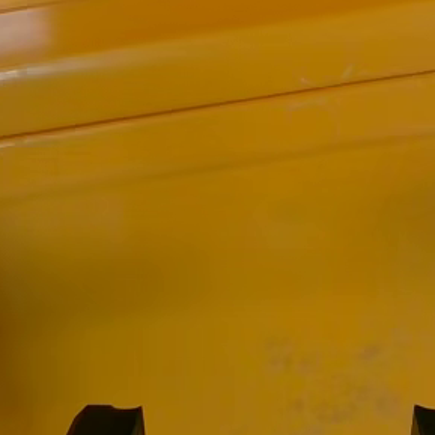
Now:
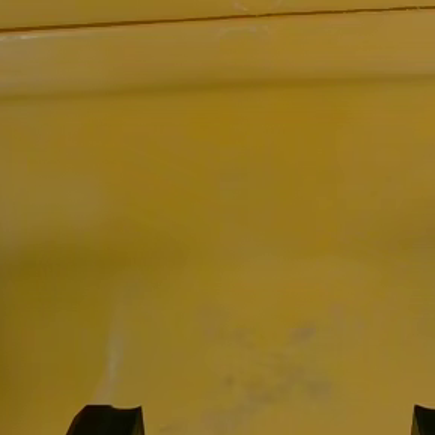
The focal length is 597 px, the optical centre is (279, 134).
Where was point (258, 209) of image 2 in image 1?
[312, 243]
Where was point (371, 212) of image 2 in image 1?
[425, 235]
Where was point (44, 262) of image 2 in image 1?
[105, 311]
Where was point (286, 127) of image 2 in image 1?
[335, 161]
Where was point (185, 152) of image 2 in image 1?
[236, 195]
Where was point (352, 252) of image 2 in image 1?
[409, 273]
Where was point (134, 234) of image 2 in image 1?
[191, 277]
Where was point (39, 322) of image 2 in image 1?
[106, 367]
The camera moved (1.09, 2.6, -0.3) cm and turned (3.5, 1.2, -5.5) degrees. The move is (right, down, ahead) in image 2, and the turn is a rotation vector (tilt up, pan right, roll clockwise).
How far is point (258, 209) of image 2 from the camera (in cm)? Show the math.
In image 1: (312, 243)
Lens distortion: small
Without the rotation = (312, 243) rotated by (-3.5, -1.2, 5.5) degrees = (287, 283)
Parallax in y = 283 - 209 = 74 px
Pixels from centre = 283 - 134 = 149 px
Depth = (focal length * move down - pixels from centre * move ahead) / parallax = (597 * 2.6 - 149 * (-0.3)) / 74 = (1552.2 - (-44.7)) / 74 = 1596.9 / 74 = 21.6 cm
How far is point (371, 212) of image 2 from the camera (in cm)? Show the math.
In image 1: (425, 235)
Lens distortion: small
Without the rotation = (425, 235) rotated by (-3.5, -1.2, 5.5) degrees = (401, 285)
Parallax in y = 285 - 212 = 73 px
Pixels from centre = 285 - 134 = 151 px
Depth = (focal length * move down - pixels from centre * move ahead) / parallax = (597 * 2.6 - 151 * (-0.3)) / 73 = (1552.2 - (-45.3)) / 73 = 1597.5 / 73 = 21.9 cm
